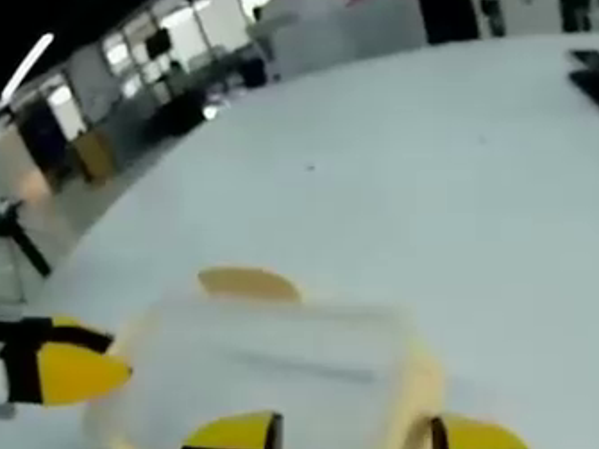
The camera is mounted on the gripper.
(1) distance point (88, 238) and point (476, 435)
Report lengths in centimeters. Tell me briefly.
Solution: Roughly 71.9 cm.
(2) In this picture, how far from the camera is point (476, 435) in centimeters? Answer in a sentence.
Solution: I'd say 8.0 cm.
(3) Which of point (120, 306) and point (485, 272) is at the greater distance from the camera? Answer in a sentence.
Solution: It's point (120, 306).
